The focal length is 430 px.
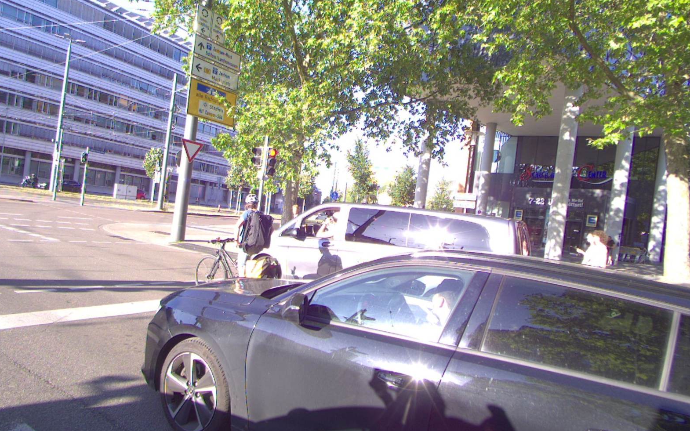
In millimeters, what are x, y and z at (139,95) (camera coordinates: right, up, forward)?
(-31017, 17349, 63780)

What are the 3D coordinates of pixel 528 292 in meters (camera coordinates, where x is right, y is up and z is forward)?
(0.86, -0.35, 2.10)

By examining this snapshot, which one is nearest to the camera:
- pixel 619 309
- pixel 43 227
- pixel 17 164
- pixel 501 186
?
pixel 619 309

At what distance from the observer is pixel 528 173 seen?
1434 inches

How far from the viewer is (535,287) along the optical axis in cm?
207

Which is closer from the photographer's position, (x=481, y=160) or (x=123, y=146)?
(x=481, y=160)

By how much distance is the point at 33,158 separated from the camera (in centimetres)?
5339

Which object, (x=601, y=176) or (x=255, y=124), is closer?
(x=255, y=124)

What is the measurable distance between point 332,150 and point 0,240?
1040 cm

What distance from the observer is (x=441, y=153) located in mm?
20250

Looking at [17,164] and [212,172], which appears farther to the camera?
[212,172]

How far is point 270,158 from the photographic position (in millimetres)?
12906

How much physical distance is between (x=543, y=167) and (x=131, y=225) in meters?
37.2

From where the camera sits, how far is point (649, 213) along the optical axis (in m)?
34.2

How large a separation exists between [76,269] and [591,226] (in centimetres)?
3269

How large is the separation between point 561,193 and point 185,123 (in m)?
63.3

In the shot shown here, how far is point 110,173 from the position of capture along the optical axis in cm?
6255

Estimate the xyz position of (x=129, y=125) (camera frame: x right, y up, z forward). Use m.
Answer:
(-32.30, 12.89, 63.15)

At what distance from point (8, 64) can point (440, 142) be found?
55.0 meters

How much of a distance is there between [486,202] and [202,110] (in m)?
26.9

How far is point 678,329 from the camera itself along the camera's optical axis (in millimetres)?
1824

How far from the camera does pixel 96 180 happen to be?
2383 inches

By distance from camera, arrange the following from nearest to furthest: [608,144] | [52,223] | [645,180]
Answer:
[608,144], [52,223], [645,180]
